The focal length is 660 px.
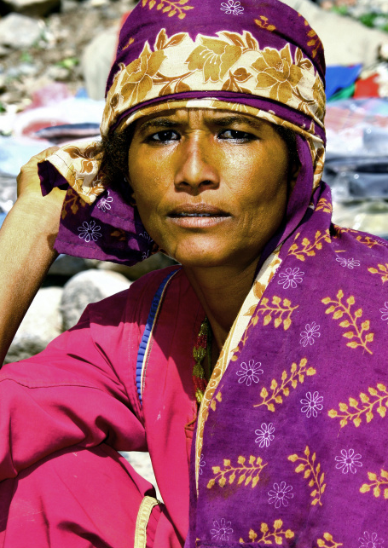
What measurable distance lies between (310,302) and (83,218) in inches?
29.3

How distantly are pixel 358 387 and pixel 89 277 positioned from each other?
2.34m

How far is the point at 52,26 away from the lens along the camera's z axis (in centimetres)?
866

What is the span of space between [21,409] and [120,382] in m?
0.31

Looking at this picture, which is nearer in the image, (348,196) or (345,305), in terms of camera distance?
(345,305)

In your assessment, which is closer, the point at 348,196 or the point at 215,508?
the point at 215,508

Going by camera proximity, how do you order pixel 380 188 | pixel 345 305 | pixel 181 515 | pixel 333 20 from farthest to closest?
pixel 333 20, pixel 380 188, pixel 181 515, pixel 345 305

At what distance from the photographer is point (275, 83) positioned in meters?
1.57

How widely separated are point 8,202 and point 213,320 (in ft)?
7.60

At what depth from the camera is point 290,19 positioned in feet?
5.24

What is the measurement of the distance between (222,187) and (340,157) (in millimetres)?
2792

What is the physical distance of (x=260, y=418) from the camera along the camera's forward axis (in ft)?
5.11

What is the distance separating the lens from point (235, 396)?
1.57 meters

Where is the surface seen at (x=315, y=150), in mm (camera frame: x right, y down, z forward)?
(311, -318, 1683)

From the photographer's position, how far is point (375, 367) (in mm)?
1455

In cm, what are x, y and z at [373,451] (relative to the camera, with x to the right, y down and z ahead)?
(38, 38, 141)

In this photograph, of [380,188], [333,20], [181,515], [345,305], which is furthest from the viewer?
[333,20]

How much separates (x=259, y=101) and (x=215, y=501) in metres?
0.96

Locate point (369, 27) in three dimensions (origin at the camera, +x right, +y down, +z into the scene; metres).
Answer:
(1.82, -2.56, 6.77)

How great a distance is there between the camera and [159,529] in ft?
5.92

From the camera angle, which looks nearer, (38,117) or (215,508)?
(215,508)

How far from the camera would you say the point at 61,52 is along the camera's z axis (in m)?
8.15

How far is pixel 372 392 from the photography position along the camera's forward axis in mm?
1441
